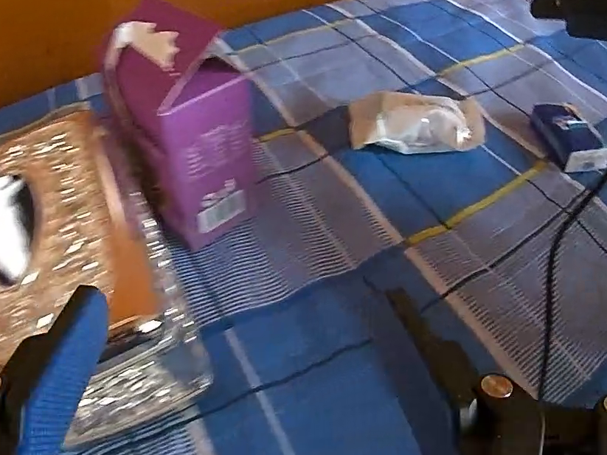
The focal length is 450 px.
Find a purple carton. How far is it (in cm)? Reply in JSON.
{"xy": [178, 103], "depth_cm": 23.8}
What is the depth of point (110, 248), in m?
0.186
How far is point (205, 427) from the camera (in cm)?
21.4
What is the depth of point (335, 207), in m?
0.328
